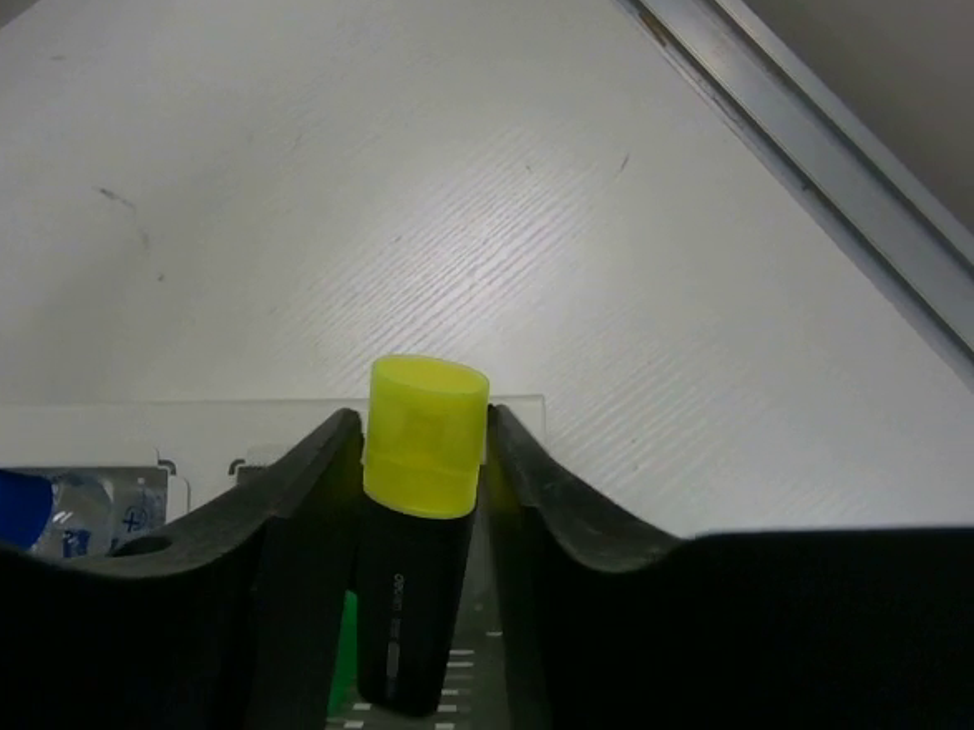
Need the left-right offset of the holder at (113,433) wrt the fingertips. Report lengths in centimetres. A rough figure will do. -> left: 9
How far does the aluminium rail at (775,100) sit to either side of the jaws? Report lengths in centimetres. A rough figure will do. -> right: 17
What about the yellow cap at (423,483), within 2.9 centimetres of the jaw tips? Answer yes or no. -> Yes.
